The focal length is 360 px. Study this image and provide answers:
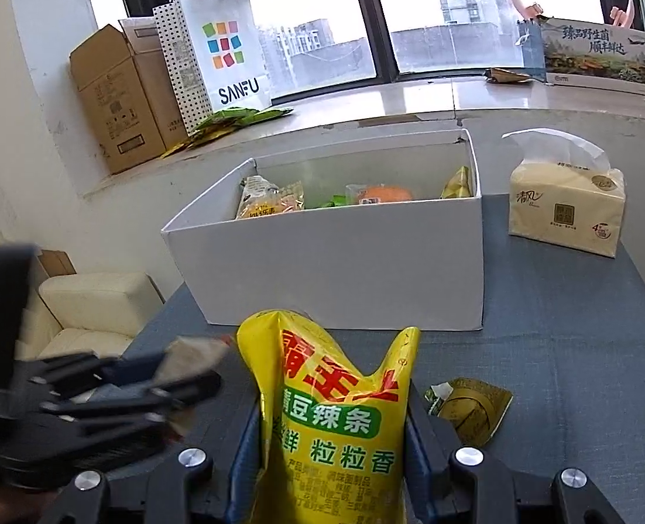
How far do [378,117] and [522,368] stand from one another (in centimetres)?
39.5

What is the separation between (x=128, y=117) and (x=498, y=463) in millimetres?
983

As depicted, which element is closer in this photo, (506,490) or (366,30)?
(506,490)

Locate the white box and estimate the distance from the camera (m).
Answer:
[352, 272], 0.282 m

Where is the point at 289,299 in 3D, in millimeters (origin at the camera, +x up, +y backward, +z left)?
(-33, -319, 29)

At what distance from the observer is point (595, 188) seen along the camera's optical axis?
0.928ft

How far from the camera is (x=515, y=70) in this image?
2.583 feet

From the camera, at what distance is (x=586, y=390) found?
196 millimetres

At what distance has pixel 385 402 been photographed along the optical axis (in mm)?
90

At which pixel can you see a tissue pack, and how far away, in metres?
(565,205), 0.312 metres

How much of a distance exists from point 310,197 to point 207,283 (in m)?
0.201

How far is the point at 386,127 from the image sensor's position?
0.492m

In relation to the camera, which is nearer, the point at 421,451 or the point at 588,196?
the point at 421,451

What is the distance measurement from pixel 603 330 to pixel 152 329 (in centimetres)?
48.5

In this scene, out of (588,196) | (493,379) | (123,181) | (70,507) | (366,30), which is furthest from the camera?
(366,30)

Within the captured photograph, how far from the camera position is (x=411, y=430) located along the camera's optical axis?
0.283 ft

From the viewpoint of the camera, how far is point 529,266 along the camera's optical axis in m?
0.328

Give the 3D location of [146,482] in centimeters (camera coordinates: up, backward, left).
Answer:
(-5.3, -6.8, 4.4)

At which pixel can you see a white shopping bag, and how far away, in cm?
(220,53), 83.2 cm

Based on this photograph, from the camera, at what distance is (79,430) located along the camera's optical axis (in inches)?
4.70

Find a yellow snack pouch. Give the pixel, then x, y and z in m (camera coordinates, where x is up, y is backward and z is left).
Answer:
(328, 454), at (-0.051, -0.087, -0.002)
